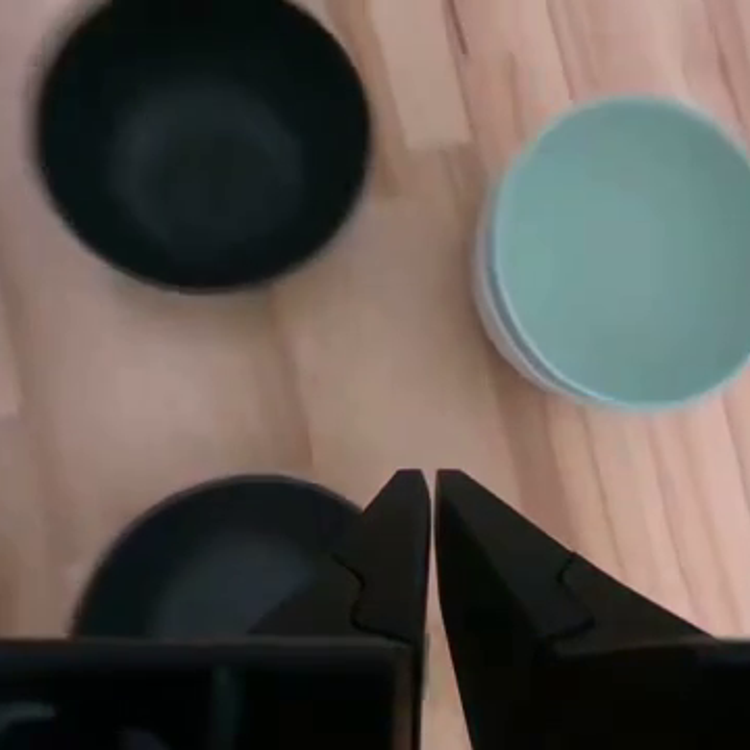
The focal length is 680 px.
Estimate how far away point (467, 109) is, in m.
0.413
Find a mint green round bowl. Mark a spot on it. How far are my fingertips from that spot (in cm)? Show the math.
Where the fingertips would meet: pixel (439, 495), depth: about 10.9 cm
Mint green round bowl: pixel (628, 248), depth: about 38.0 cm
Forward = object depth - fingertip depth = 38.0 - 10.9 = 27.1 cm
Right of the fingertips: about 13.3 cm
Down from the fingertips: about -9.3 cm
Straight-line distance = sqrt(forward^2 + right^2 + down^2) = sqrt(27.1^2 + 13.3^2 + (-9.3)^2) = 31.6 cm
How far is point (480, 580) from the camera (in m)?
0.077
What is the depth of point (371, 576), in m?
0.069
